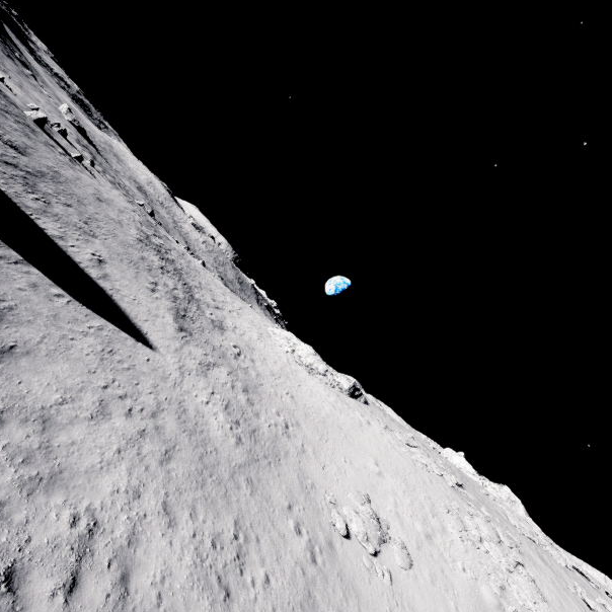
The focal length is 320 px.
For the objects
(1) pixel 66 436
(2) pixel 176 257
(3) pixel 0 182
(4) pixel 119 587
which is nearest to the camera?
(4) pixel 119 587

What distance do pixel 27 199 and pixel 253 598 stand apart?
21.0m

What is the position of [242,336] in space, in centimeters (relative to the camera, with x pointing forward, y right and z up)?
(3168, -622, -309)

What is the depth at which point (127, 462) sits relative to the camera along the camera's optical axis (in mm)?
9552

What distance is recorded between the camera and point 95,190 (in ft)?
96.4

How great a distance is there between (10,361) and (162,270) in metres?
19.9

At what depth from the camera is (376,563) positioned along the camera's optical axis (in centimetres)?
1495

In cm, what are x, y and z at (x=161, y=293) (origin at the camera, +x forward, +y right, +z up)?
(2333, -1040, 87)

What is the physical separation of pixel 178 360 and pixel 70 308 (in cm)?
582

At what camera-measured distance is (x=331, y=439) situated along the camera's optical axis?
79.0ft

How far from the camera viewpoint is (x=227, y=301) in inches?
1685

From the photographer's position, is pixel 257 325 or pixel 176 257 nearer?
pixel 176 257

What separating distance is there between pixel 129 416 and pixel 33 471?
4043mm

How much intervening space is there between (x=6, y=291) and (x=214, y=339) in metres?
14.1

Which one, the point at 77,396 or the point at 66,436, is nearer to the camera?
the point at 66,436

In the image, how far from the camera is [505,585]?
64.8 feet

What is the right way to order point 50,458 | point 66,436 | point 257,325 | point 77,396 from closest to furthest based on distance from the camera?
point 50,458
point 66,436
point 77,396
point 257,325

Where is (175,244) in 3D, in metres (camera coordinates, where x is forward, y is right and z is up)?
(53.43, -21.40, 9.96)

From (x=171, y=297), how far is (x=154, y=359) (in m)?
9.57

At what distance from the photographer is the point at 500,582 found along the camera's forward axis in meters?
19.1

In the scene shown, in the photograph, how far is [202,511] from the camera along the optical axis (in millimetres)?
10271

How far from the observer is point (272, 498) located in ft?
45.5

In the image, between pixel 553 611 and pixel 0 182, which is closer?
pixel 0 182
